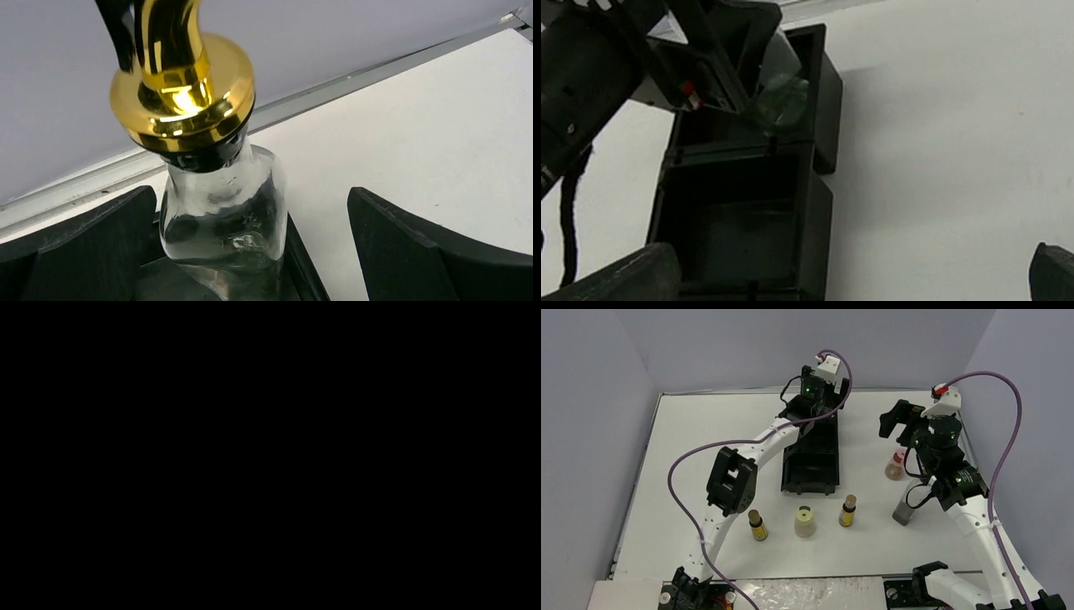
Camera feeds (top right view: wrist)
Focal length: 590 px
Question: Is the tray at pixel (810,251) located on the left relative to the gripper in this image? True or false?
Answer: True

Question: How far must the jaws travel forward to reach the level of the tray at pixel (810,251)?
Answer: Around 16.7 cm

